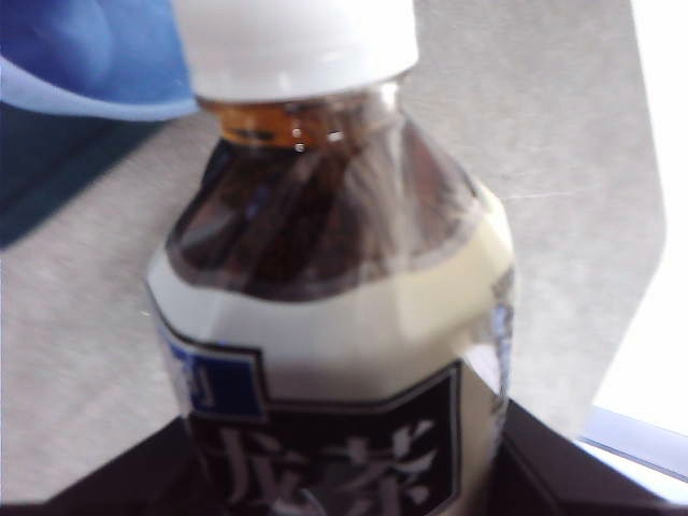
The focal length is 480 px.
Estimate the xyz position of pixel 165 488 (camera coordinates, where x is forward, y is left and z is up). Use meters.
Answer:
(0.070, 0.027, -0.033)

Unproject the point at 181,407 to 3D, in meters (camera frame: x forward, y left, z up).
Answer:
(0.075, 0.026, -0.023)

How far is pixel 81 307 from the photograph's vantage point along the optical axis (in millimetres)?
206

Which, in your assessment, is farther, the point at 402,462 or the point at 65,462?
the point at 65,462

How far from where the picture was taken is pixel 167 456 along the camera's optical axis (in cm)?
7.8

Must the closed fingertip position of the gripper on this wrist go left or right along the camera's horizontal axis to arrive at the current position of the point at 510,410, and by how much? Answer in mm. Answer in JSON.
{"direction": "right", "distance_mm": 29}

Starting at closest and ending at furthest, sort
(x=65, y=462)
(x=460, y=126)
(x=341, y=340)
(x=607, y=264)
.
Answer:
(x=341, y=340) < (x=65, y=462) < (x=460, y=126) < (x=607, y=264)

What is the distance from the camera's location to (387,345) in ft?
0.204

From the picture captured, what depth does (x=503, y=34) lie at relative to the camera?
0.379 metres

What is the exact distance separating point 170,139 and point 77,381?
113mm

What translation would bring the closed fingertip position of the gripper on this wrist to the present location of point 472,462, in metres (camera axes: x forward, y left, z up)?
(-0.045, -0.018, -0.003)

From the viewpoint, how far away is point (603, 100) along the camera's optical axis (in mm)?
510

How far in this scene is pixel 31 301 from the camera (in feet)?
0.633

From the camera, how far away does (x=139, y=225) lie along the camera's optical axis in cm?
21.7

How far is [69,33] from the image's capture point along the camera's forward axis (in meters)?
0.185

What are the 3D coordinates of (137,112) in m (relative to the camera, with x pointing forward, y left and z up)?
(0.107, 0.047, 0.032)

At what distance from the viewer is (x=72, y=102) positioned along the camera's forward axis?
0.100 meters

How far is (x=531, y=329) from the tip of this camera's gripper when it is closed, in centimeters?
39.8

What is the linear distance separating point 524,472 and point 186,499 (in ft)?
0.170

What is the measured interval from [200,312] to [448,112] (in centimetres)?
31.9

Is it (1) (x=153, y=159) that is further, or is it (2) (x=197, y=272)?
(1) (x=153, y=159)

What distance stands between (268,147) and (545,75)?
427mm

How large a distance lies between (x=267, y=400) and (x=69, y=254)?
17.4cm

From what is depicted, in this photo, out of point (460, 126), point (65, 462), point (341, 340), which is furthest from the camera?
point (460, 126)

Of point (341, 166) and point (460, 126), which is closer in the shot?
point (341, 166)

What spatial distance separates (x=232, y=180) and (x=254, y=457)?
1.55 inches

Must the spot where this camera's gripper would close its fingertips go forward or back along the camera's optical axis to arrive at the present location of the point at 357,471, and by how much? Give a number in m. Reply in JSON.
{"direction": "back", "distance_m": 0.057}
